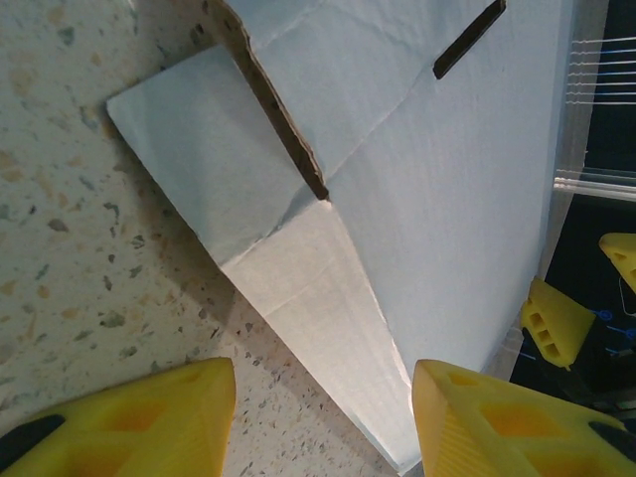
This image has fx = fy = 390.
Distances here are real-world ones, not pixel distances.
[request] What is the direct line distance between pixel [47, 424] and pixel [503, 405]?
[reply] 78 mm
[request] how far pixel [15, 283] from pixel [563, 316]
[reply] 320 mm
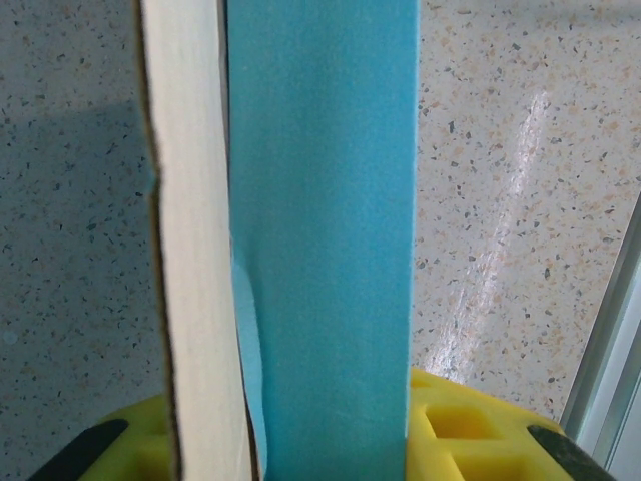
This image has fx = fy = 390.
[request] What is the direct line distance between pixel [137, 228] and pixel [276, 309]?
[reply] 161 mm
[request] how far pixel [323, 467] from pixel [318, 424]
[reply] 8 mm
